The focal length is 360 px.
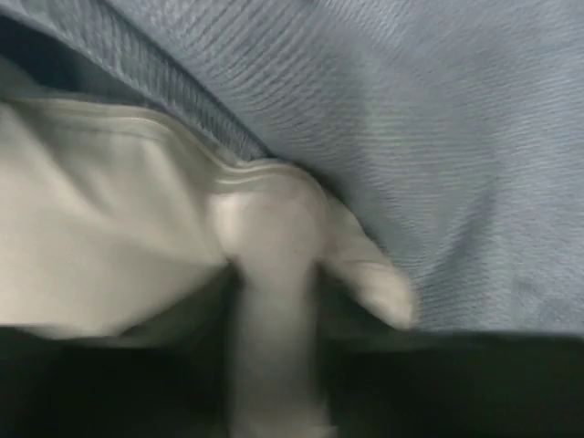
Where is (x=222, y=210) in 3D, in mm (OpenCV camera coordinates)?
(-26, -5, 135)

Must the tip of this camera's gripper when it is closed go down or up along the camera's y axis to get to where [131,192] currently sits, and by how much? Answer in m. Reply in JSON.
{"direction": "up", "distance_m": 0.030}

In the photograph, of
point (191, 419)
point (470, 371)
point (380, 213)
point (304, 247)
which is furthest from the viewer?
point (380, 213)

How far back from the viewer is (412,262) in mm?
184

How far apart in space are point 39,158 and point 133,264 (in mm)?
58

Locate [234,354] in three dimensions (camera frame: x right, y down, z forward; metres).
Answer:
(-0.018, 0.043, 0.116)

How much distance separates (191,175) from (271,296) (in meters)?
0.063

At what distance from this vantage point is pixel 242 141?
0.497 ft

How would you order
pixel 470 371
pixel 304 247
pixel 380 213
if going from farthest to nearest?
1. pixel 380 213
2. pixel 304 247
3. pixel 470 371

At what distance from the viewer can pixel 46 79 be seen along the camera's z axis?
5.74 inches

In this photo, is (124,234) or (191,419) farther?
(124,234)

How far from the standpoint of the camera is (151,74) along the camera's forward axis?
13.7 cm

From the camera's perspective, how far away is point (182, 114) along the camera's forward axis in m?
0.144

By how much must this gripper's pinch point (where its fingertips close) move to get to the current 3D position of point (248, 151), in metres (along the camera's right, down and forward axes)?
(-0.013, -0.048, 0.003)

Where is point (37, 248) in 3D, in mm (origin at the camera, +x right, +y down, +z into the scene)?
(-105, 10, 145)

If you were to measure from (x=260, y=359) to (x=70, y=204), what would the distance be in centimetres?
10.2

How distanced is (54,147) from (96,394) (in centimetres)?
13.6

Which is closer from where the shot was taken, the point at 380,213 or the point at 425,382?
the point at 425,382

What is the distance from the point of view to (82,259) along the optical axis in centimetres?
14.8

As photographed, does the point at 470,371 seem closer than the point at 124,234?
Yes

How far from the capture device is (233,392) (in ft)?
0.378

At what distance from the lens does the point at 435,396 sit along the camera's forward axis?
33 mm

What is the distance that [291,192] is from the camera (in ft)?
0.437

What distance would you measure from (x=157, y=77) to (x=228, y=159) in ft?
0.138

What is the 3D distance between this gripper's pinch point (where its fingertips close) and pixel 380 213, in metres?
0.059

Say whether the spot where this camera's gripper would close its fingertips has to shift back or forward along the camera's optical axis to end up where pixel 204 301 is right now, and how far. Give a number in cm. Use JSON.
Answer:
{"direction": "back", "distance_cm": 5.5}

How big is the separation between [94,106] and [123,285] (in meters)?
0.076
